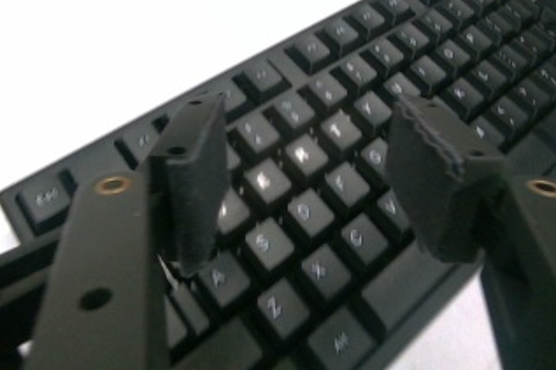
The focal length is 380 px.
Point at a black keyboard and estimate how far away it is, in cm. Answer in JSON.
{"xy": [320, 288], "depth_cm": 12.6}
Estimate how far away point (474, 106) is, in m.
0.169
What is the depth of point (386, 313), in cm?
12.6
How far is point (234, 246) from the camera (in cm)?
13.3
